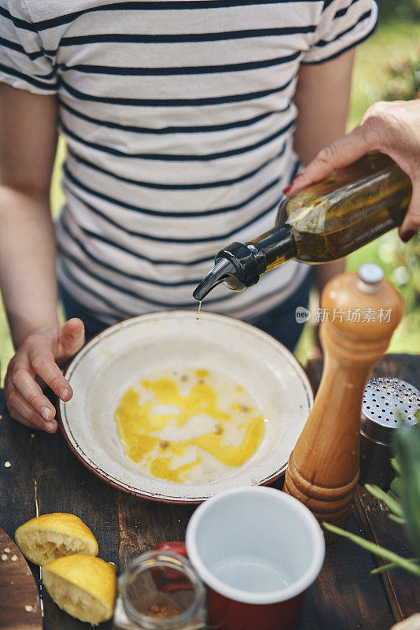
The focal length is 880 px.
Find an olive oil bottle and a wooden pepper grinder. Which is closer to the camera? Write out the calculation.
Olive oil bottle: at (320, 223), depth ≈ 76.8 cm
Wooden pepper grinder: at (343, 391), depth ≈ 62.2 cm
Compare the depths: 62.2 < 76.8
Answer: wooden pepper grinder
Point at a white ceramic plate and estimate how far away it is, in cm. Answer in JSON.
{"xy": [182, 351], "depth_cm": 87.1}
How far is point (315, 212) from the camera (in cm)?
76.8
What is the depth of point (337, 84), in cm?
94.3
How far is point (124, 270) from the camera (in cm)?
94.4
